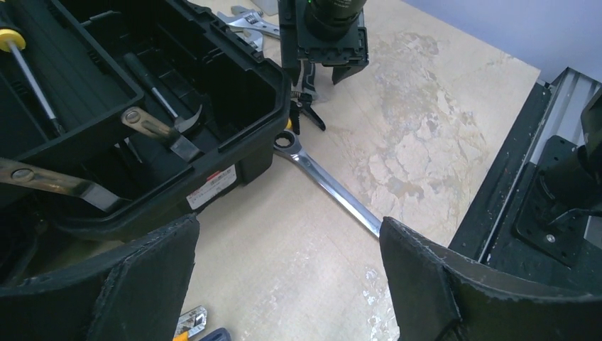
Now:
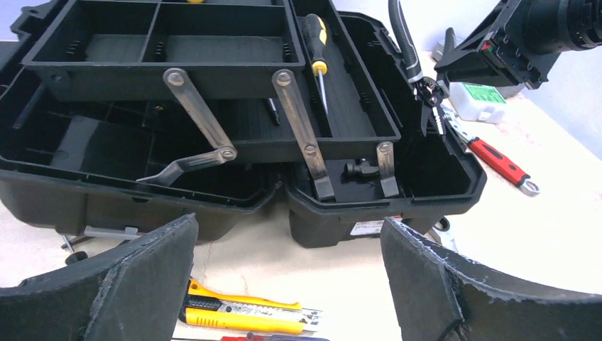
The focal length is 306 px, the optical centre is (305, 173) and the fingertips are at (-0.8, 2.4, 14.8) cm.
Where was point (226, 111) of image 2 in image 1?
out of view
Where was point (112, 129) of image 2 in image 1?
out of view
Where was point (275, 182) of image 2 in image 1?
[35, 225]
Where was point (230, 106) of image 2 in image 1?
out of view
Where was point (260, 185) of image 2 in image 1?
[12, 243]
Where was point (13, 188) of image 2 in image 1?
out of view
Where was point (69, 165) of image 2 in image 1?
out of view
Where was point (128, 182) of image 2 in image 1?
out of view
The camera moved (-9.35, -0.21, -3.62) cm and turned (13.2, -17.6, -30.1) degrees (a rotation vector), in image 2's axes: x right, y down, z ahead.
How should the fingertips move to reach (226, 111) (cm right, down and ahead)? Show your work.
Match in image 1: out of view, so can't triangulate
Depth ≈ 27.5 cm
Right of the camera = (x - centre x) · depth / focal length = (226 - 305) · 27.5 / 306 = -7.1 cm
Down from the camera = (y - centre y) · depth / focal length = (111 - 173) · 27.5 / 306 = -5.6 cm
Offset = (right, down, depth) - fingertips = (-7.1, -5.6, 27.5) - (-0.8, 2.4, 14.8) = (-6.3, -8.0, 12.7) cm
Between the fingers? no
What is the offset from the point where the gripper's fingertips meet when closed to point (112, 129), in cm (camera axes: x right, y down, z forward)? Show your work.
Match in image 1: out of view, so can't triangulate
Depth ≈ 30.3 cm
Right of the camera ≈ -19.4 cm
Down from the camera ≈ -4.4 cm
Offset = (right, down, depth) - fingertips = (-19.4, -4.4, 30.3) - (-0.8, 2.4, 14.8) = (-18.6, -6.8, 15.5) cm
Between the fingers? no
